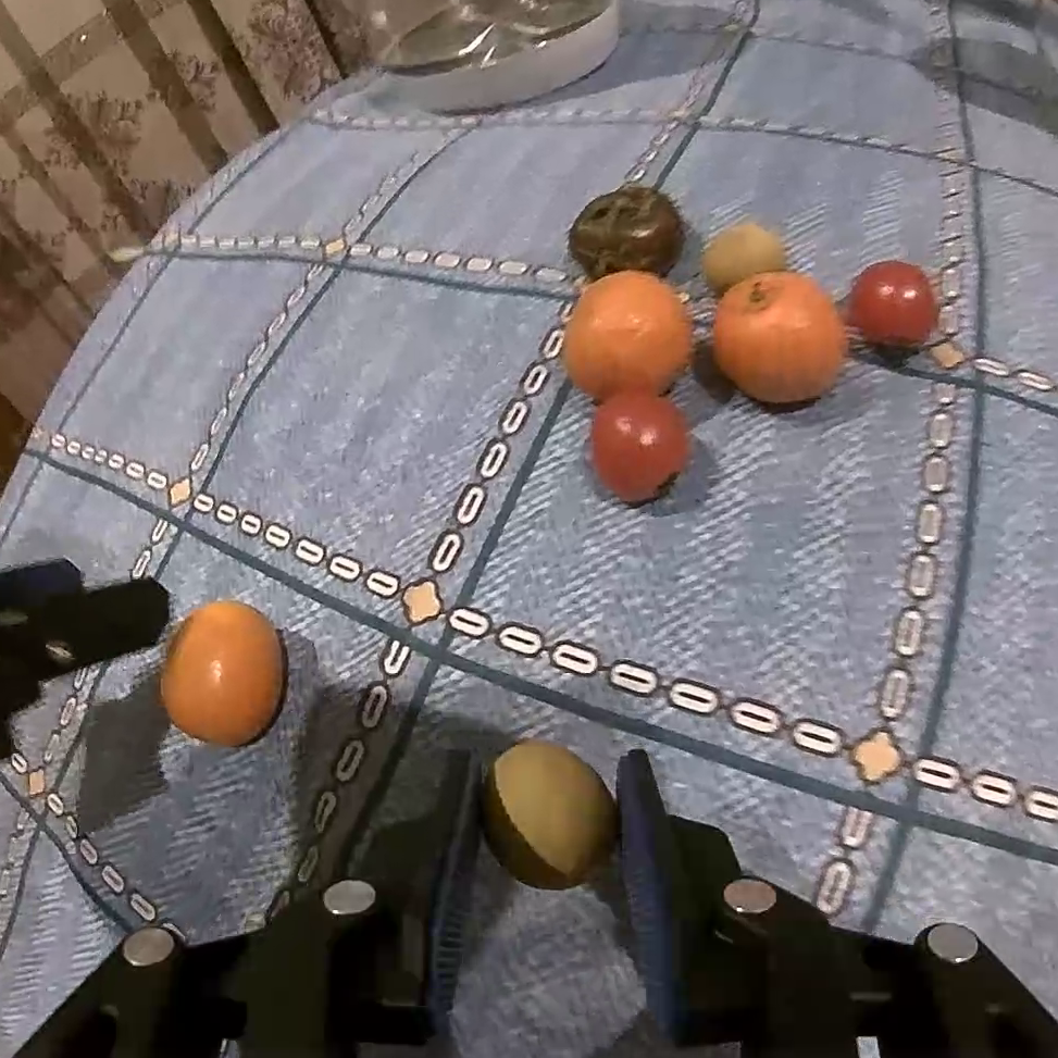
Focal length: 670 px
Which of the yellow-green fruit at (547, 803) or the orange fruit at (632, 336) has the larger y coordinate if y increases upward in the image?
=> the orange fruit
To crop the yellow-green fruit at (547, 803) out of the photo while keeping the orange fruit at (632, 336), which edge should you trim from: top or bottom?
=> bottom
